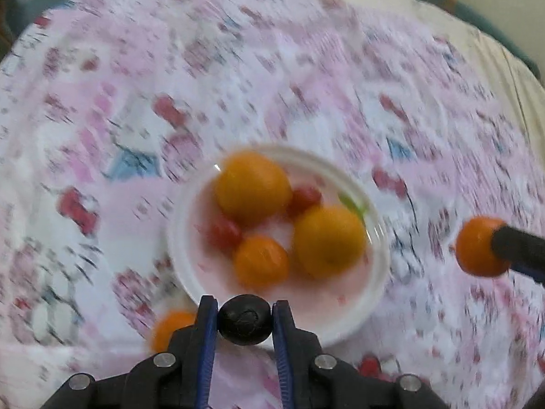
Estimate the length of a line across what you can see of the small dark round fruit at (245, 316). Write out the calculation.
Real span: about 2.2 cm
Edge pixels: (245, 294), (245, 345)
Span in the image = 345 - 294 = 51 px
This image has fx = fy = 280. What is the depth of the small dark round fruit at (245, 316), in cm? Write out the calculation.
Distance = focal length * real span / span in the image = 280 * 2.2 / 51 = 12.1 cm
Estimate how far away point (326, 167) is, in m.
0.28
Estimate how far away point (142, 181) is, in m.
0.25
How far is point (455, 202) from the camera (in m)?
0.30
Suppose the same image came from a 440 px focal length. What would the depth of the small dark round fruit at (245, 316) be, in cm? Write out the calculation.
Distance = focal length * real span / span in the image = 440 * 2.2 / 51 = 19.0 cm
